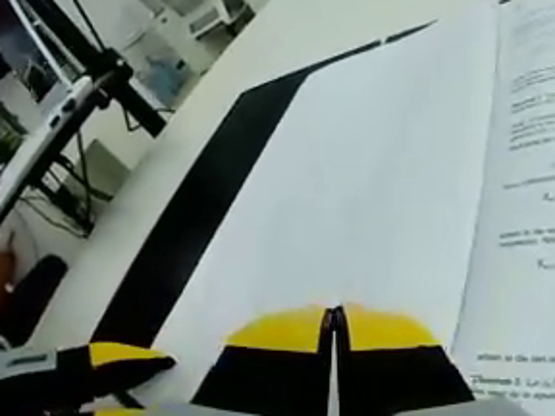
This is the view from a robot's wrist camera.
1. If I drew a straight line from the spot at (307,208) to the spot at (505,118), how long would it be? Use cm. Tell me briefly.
~11.6 cm
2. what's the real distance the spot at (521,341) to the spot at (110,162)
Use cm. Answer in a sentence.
The distance is about 196.3 cm.
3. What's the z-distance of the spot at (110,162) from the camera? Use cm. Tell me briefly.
About 184.3 cm.
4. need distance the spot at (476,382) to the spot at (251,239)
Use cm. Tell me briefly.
~16.3 cm
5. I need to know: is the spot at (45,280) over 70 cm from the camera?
yep
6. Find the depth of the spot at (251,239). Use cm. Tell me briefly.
Close to 24.7 cm.
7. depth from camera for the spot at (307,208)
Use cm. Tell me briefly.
Roughly 22.7 cm from the viewpoint.
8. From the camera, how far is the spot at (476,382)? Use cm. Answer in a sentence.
That's 10.7 cm.
